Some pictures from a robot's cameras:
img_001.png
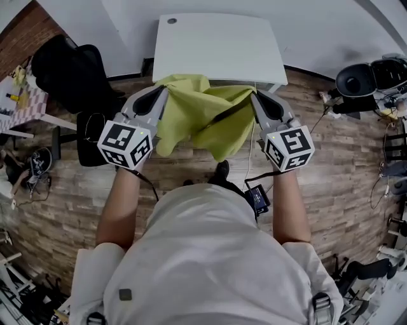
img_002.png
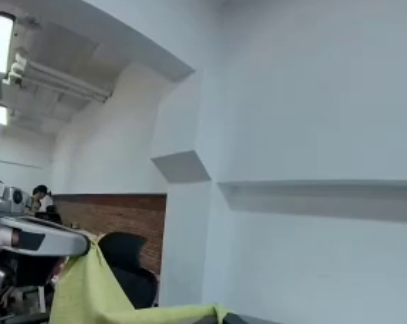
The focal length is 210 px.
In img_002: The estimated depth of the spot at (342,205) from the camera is 0.853 metres.
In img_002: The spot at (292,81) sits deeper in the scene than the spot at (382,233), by 0.340 metres.
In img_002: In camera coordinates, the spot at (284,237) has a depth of 1.004 metres.
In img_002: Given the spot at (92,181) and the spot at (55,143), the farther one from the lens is the spot at (55,143).
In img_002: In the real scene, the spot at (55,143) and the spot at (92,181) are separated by 4.229 metres, point to point.
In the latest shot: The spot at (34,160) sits 5.468 metres from the camera.
